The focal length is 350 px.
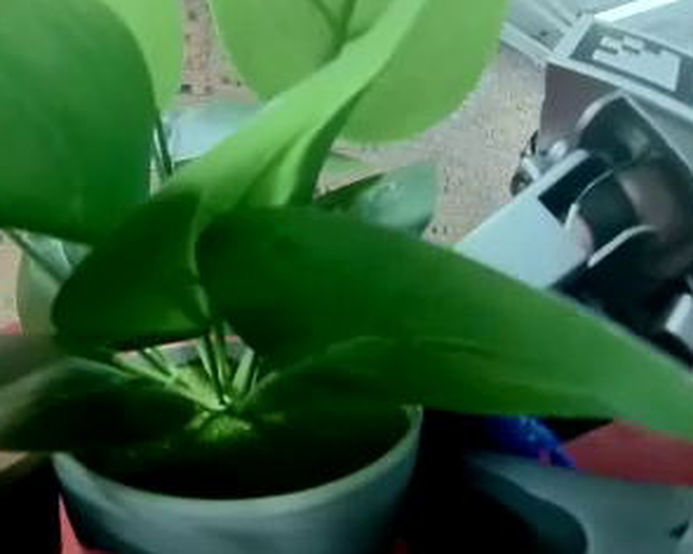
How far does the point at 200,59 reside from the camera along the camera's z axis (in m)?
1.463

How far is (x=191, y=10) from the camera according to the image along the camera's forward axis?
141.5 cm

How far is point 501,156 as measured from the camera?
296.7 cm

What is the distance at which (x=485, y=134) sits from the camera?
2817 millimetres

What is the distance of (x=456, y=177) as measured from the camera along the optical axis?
258.6 centimetres

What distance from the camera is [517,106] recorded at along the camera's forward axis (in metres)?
3.191

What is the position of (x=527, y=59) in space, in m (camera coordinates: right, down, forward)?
(1.984, -2.184, 3.398)

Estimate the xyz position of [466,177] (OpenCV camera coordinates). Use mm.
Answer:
(900, -722, 2659)

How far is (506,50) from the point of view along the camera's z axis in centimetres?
313.4

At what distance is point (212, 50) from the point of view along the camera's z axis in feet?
4.902

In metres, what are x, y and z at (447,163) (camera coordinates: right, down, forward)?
(0.726, -0.785, 2.518)

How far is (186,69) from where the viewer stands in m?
1.427
